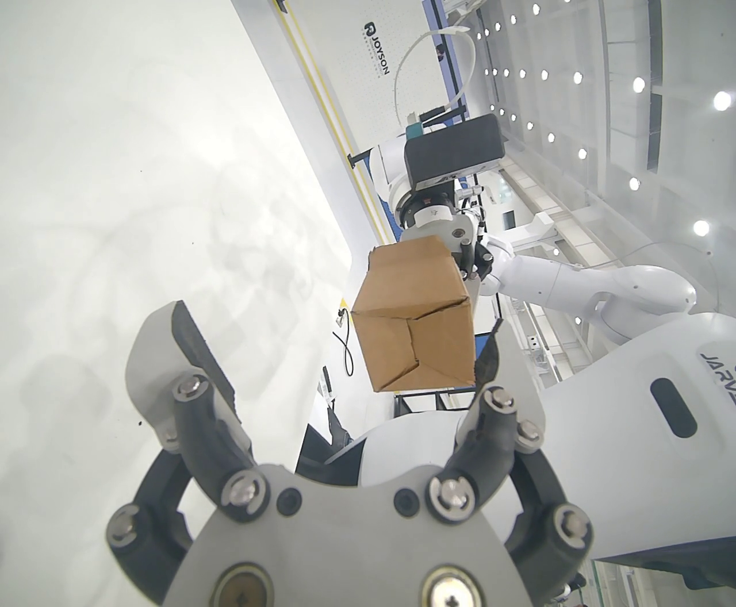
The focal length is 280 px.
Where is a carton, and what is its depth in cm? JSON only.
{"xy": [410, 310], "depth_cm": 19.4}
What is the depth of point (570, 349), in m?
4.525
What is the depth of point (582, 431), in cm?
32.2
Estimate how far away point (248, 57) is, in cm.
46.7
